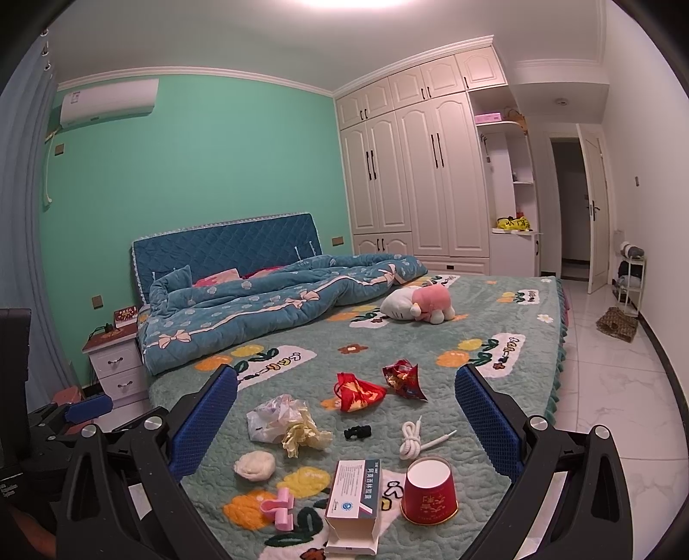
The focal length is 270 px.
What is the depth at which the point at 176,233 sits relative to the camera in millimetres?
1737

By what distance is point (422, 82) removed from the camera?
1947 millimetres

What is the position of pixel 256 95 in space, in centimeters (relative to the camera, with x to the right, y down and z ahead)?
(-88.7, -200.7, 205.9)

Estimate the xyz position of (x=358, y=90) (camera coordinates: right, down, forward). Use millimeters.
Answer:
(168, -2383, 2475)

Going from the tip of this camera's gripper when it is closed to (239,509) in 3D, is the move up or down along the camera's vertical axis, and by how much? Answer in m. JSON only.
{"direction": "down", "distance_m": 0.283}

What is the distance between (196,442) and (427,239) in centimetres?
263.3

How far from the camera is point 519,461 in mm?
56

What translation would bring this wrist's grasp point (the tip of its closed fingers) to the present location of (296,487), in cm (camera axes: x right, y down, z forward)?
(-7.4, 25.9, 19.1)

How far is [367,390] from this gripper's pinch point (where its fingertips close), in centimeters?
42.5

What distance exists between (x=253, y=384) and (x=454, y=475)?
526mm

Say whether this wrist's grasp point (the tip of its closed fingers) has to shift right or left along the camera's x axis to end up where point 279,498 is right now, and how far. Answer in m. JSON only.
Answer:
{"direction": "left", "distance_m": 0.090}

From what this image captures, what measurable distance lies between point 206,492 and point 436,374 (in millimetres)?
540

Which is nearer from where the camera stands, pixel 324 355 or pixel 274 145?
pixel 324 355

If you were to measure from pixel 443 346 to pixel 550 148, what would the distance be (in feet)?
12.14

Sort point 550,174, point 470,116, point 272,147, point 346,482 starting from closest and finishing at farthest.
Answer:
1. point 346,482
2. point 470,116
3. point 272,147
4. point 550,174

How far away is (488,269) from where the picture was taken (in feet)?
6.94

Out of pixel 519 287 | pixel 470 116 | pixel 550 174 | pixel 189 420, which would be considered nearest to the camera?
pixel 189 420

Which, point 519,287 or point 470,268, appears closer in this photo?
point 519,287

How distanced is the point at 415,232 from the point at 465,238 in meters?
0.54

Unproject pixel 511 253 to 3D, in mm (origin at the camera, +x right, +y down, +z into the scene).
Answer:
(1432, -327, 1936)

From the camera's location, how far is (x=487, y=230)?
80.32 inches

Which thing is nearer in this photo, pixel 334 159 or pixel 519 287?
pixel 519 287

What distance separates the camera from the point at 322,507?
275mm

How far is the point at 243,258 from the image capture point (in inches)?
84.71

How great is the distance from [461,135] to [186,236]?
8.172 ft

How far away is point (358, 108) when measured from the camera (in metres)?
2.55

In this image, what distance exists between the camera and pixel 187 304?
3.892 ft
